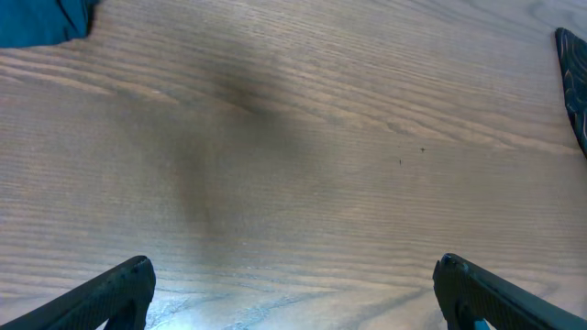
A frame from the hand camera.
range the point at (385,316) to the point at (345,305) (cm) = 5
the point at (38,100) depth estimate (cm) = 27
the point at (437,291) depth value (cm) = 10
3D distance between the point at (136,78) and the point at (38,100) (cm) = 9
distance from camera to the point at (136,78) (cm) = 30
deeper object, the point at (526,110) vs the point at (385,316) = point at (526,110)
